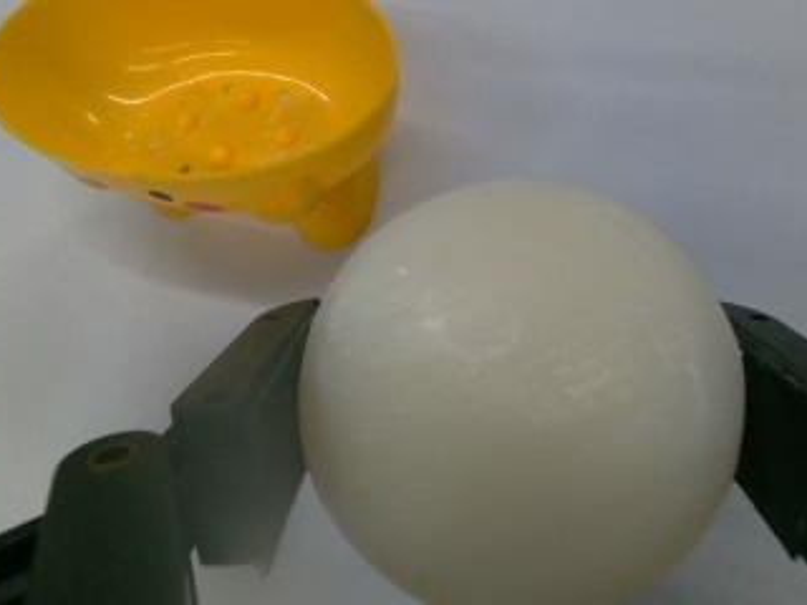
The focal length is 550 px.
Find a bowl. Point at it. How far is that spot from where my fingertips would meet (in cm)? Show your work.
Where the fingertips would meet: at (504, 334), depth ≈ 11.2 cm
Bowl: at (208, 107), depth ≈ 17.6 cm
Forward = object depth − fingertip depth = 17.6 − 11.2 = 6.4 cm
Right of the fingertips ≈ -9.0 cm
Down from the fingertips ≈ -6.9 cm
Distance = √(forward² + right² + down²) = √(6.4² + (-9.0)² + (-6.9)²) = 13.0 cm
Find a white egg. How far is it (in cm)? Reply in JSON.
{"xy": [523, 371], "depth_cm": 6.6}
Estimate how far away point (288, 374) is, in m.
0.078
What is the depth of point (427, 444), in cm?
6.7
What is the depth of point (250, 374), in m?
0.071
